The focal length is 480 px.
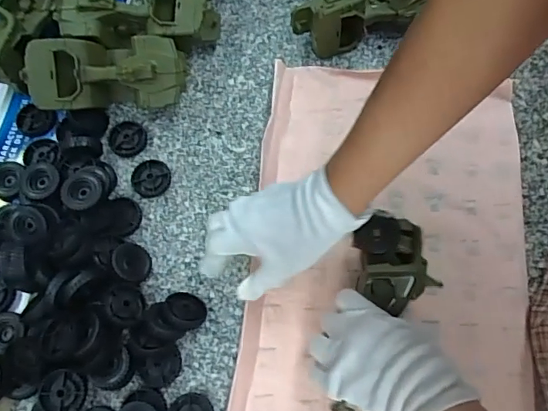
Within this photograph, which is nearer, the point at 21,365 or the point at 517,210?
the point at 21,365

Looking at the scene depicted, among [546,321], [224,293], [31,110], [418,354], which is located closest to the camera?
[418,354]

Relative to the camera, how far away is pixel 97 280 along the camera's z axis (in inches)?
18.57

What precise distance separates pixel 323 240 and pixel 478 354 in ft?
0.725

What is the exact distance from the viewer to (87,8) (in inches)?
21.99

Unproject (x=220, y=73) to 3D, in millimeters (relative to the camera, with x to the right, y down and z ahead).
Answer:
(-69, -170, 613)

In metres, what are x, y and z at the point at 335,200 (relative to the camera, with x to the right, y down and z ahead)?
(0.050, -0.004, 0.389)

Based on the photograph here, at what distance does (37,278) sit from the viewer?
47.5 cm

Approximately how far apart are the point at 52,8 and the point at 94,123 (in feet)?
0.529

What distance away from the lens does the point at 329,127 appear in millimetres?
572

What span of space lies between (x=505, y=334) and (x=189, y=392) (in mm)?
327

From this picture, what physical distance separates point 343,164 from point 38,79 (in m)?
0.383

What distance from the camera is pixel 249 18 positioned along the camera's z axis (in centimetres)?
64.2

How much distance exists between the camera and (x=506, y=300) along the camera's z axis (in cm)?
50.0

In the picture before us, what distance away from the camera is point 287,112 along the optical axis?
0.580m

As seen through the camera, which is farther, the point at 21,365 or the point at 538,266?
the point at 538,266

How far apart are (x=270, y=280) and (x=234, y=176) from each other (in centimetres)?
17.3

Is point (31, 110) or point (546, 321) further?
point (31, 110)

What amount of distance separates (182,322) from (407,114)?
290mm

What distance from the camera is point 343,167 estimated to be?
1.240ft

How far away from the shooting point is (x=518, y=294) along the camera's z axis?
1.642ft

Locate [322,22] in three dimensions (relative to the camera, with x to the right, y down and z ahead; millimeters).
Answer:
(56, -214, 557)

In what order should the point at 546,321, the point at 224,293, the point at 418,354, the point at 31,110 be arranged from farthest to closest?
1. the point at 31,110
2. the point at 224,293
3. the point at 546,321
4. the point at 418,354
